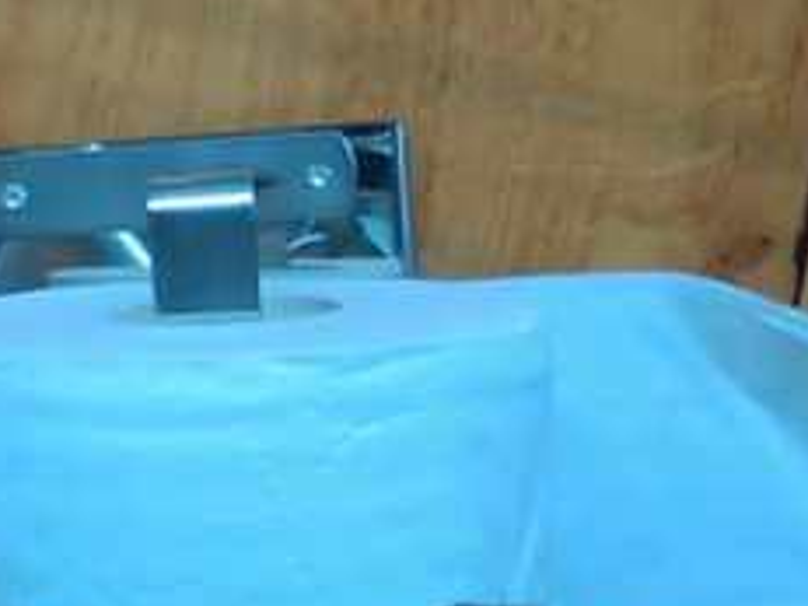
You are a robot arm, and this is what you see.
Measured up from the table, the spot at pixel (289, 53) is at 0 mm.
